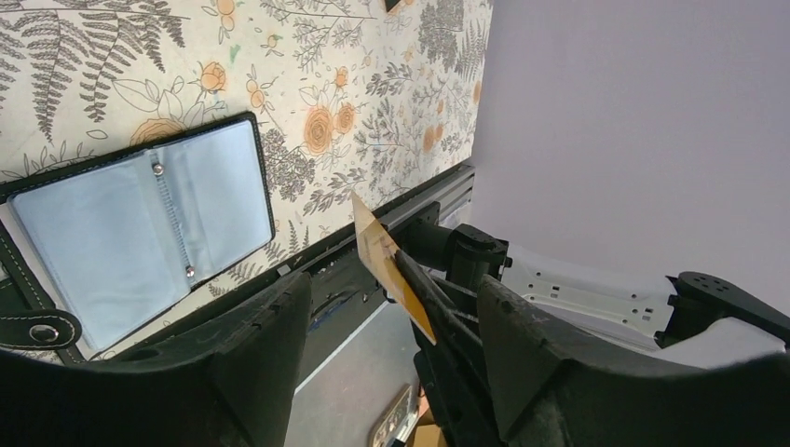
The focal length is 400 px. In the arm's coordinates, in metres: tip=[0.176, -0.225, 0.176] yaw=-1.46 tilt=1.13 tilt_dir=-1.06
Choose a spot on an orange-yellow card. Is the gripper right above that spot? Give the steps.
Orange-yellow card: pixel (387, 270)
Going straight down, the gripper lands at: (127, 195)
Error right in the picture: about 0.032 m
Error up in the picture: about -0.023 m
Picture right, in the arm's axes = (cos(yaw), sin(yaw)) = (cos(-1.46), sin(-1.46)) = (0.111, -0.994)
Picture up, in the arm's axes = (-sin(yaw), cos(yaw)) = (0.994, 0.111)
Move = error right * picture right + error up * picture up = 0.032 * (0.111, -0.994) + (-0.023) * (0.994, 0.111) = (-0.019, -0.034) m
Target = tip + move = (0.176, -0.225) + (-0.019, -0.034) = (0.157, -0.259) m
Length of the move = sqrt((-0.019)^2 + (-0.034)^2) = 0.039 m
Lined up (within 0.02 m)? 0.039 >= 0.02, so no
